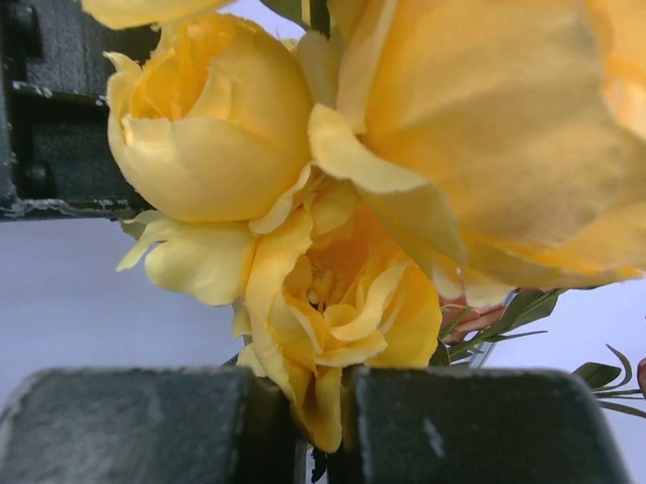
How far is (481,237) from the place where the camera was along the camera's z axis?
63mm

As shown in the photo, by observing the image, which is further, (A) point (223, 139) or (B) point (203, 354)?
(B) point (203, 354)

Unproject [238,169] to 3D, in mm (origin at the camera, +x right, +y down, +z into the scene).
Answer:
(-16, -14, 74)

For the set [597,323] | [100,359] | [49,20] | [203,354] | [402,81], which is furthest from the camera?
[597,323]

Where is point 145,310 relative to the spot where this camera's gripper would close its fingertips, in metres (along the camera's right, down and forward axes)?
(-0.191, 0.053, 0.283)

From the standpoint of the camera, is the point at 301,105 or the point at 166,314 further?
the point at 166,314

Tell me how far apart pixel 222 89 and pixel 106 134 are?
0.108 ft

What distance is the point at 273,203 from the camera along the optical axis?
0.081 meters

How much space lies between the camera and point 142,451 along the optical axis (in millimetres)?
30

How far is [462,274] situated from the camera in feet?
0.222

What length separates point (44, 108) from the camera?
77mm

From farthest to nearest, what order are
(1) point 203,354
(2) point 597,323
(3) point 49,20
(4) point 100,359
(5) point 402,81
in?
(2) point 597,323 → (1) point 203,354 → (4) point 100,359 → (3) point 49,20 → (5) point 402,81

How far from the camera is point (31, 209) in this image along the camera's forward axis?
0.072 metres

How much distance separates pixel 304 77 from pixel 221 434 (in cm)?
6.4

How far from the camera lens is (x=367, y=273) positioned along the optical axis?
0.084 meters

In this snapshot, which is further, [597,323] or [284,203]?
[597,323]

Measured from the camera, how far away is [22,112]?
7.4 cm

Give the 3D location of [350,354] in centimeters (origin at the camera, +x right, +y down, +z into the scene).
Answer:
(0.6, 2.2, 7.9)

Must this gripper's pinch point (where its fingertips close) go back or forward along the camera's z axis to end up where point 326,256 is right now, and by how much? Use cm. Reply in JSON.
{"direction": "back", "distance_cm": 6.1}

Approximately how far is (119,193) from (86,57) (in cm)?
3.0

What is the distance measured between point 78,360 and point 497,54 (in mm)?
484

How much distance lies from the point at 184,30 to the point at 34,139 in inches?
1.43

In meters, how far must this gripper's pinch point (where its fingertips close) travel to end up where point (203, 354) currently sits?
0.393

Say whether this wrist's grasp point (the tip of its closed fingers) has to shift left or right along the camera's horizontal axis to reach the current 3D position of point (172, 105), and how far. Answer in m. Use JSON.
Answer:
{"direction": "left", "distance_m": 0.027}

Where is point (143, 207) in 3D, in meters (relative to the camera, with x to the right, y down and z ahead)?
(-0.041, -0.008, 0.090)

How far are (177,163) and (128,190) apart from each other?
22 millimetres

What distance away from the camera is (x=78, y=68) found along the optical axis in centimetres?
8.2
